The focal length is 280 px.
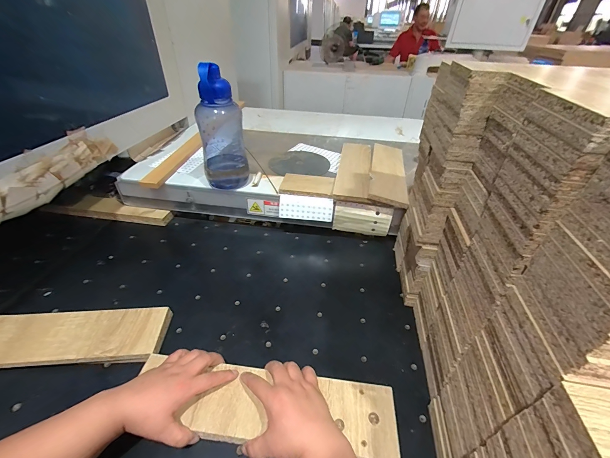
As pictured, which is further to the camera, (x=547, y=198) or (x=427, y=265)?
(x=427, y=265)

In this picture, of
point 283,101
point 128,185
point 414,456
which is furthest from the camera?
point 283,101

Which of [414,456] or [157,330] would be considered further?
[157,330]

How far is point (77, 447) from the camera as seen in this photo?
306 mm

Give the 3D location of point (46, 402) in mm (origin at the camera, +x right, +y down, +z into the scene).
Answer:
(-382, 257, 412)

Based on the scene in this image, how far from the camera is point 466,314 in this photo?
34.6 cm

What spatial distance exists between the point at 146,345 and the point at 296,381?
0.843ft

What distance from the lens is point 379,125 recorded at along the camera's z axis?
1.101 metres

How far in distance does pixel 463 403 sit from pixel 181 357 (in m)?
0.383

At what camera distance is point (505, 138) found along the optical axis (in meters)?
0.314

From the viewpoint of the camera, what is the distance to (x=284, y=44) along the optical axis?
7.633ft

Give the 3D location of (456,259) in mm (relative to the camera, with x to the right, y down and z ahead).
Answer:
(215, 44, 396)

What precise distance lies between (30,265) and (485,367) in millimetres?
887

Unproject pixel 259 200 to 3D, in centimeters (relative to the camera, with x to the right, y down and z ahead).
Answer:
(-11.4, -7.1, 70.1)

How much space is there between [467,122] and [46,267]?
874 millimetres

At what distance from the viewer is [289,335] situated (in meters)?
0.506

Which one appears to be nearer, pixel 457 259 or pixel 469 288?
pixel 469 288

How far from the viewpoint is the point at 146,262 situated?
0.646m

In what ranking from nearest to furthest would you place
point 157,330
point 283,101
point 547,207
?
point 547,207
point 157,330
point 283,101

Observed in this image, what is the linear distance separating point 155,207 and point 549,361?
855 millimetres

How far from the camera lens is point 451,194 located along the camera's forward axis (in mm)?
423

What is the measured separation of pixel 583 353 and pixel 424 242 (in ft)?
0.975

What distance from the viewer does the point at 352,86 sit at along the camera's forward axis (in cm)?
230.3
